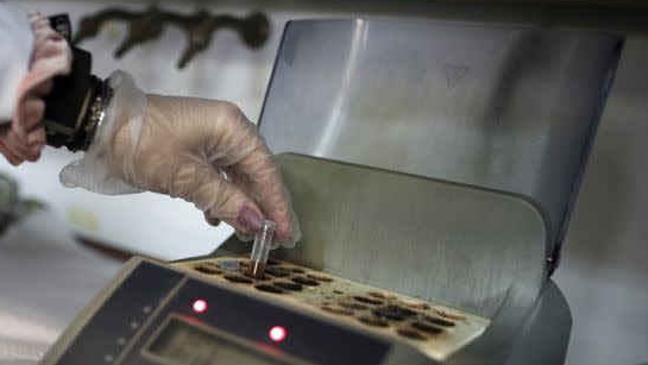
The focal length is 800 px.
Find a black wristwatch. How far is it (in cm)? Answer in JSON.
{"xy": [74, 99], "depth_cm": 49.3}
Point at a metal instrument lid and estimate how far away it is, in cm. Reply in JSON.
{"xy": [446, 105], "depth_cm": 55.7}
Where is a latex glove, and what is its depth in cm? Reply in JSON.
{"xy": [186, 159], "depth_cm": 52.7}
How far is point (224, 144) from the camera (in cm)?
53.1
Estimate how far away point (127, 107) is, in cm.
50.9
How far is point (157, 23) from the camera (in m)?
0.846
